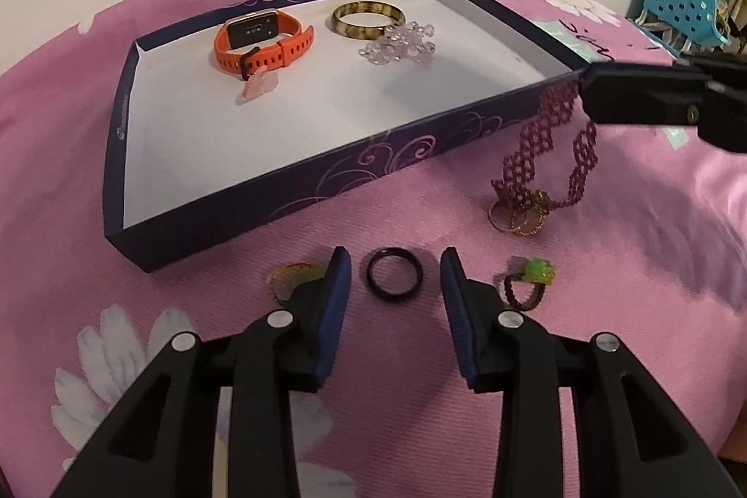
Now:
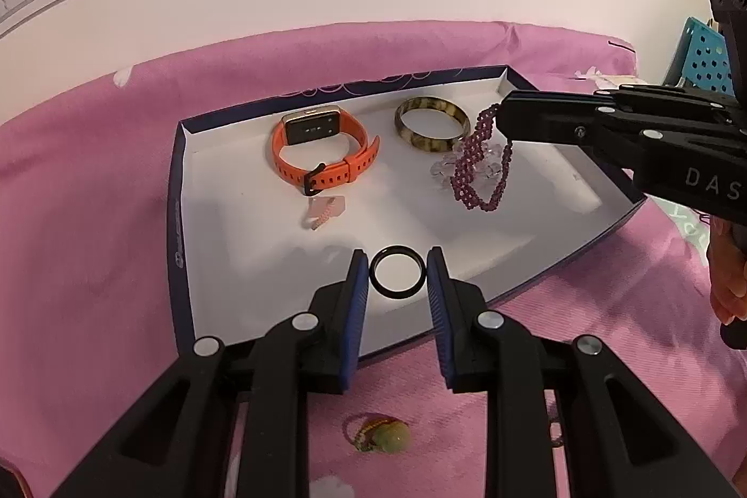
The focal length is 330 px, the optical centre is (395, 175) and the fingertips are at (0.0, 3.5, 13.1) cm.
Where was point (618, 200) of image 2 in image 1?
[563, 75]
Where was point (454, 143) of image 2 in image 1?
[386, 31]
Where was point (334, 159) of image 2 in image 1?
[269, 44]
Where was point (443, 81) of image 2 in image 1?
out of view
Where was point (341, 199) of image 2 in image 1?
[275, 76]
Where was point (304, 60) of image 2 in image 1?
out of view
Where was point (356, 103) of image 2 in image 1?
[295, 9]
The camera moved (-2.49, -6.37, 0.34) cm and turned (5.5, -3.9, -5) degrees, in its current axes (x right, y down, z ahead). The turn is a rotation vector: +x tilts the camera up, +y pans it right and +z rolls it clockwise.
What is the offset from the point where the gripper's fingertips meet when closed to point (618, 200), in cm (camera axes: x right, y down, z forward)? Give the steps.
In image 1: (563, 75)
Lens distortion: too large to triangulate
Depth by eye ≈ 21.7 cm
Right of the camera ≈ 17.6 cm
Down from the camera ≈ 2.0 cm
From the fingertips = (right, down, depth) - fingertips = (17.6, 2.0, 21.7) - (0.0, 3.5, 13.1) = (17.6, -1.5, 8.6) cm
Between the fingers? no
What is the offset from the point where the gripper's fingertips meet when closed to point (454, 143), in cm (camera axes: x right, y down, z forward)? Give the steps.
In image 1: (386, 31)
Lens distortion: too large to triangulate
Depth by eye ≈ 24.2 cm
Right of the camera = (x - centre x) · depth / focal length = (454 - 395) · 24.2 / 330 = 4.3 cm
Down from the camera = (y - centre y) · depth / focal length = (143 - 175) · 24.2 / 330 = -2.3 cm
From the fingertips = (right, down, depth) - fingertips = (4.3, -2.3, 24.2) - (0.0, 3.5, 13.1) = (4.3, -5.8, 11.1) cm
Between the fingers? no
